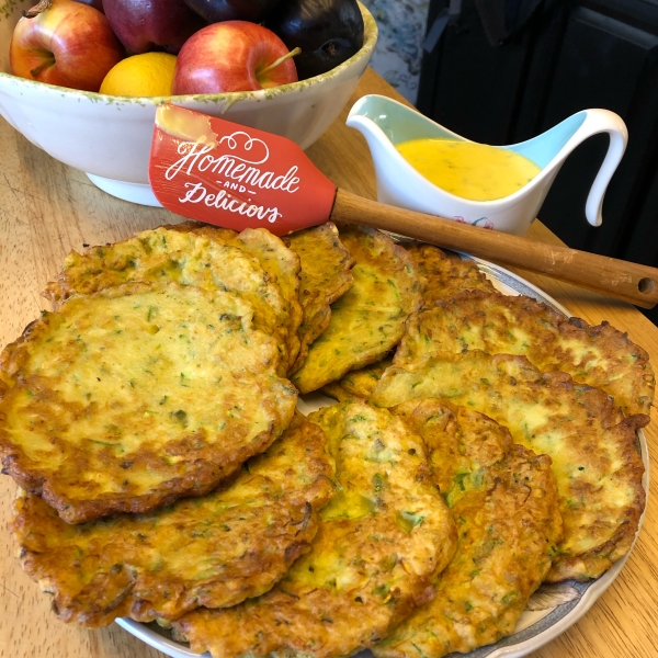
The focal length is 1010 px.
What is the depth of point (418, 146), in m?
0.722
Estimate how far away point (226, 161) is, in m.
0.622
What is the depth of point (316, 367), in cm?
58.2
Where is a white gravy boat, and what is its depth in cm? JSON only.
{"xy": [480, 213], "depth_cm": 65.6}
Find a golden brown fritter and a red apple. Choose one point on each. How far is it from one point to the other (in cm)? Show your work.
Golden brown fritter: pixel (183, 540), depth ≈ 48.9 cm
Red apple: pixel (233, 60), depth ≈ 64.1 cm
Difference in the image plane ≈ 27.4 cm
Depth difference = 64.1 − 48.9 = 15.2 cm
Distance = √(difference in the image plane² + depth difference²) = √(27.4² + 15.2²) = 31.3 cm
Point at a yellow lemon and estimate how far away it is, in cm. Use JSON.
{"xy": [140, 76], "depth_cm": 65.3}
